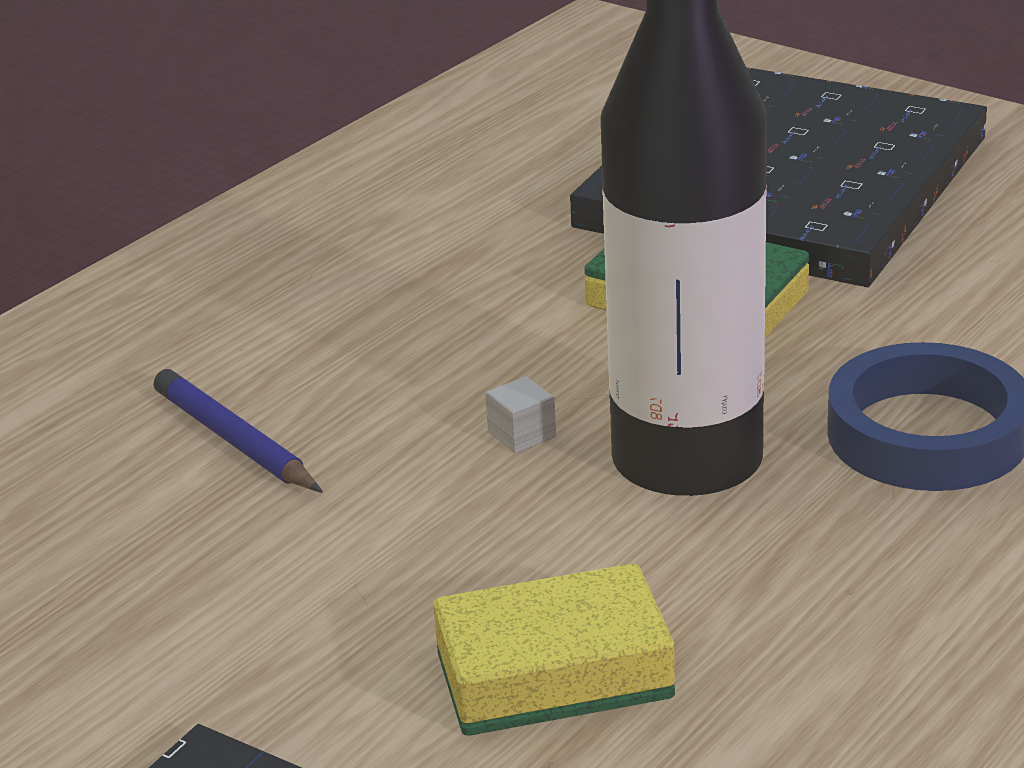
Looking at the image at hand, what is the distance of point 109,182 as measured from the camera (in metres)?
3.15

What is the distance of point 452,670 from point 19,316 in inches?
17.58

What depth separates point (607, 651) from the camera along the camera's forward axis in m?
0.92

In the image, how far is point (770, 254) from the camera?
121.0 centimetres

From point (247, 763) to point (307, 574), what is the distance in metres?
0.14

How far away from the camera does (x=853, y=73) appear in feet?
4.83

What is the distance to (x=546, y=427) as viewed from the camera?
1105mm

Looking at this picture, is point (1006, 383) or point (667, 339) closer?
point (667, 339)

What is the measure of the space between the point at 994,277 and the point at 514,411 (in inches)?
12.33

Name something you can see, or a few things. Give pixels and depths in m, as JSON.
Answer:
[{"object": "sponge", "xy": [553, 649], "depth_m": 0.918}, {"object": "marker", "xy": [234, 429], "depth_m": 1.110}]

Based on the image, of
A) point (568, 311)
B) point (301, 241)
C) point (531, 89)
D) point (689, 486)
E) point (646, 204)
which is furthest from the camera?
point (531, 89)

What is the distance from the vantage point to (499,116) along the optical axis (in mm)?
1442

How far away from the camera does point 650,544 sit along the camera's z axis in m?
1.03

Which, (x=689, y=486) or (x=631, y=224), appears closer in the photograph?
(x=631, y=224)

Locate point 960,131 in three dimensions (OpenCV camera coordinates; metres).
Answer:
(0.275, -0.155, 1.335)

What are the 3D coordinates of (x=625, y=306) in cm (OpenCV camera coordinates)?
(5.3, -3.6, 102.2)

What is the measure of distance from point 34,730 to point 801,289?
0.50 m

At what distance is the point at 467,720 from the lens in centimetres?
91.6
